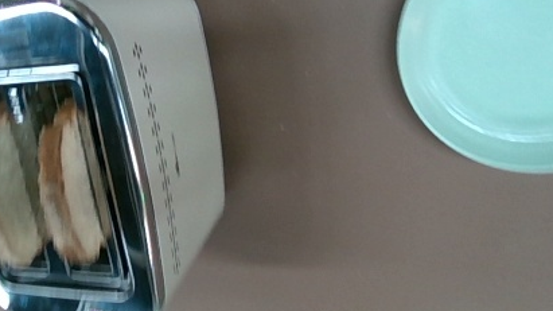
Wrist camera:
### Which is at less depth: the mint-green plate or the bread at (67,199)?
the bread

### What's your best estimate of how long the bread at (67,199) is? Measure in centimeters. A rough figure will do. Spell it out.
nine centimetres

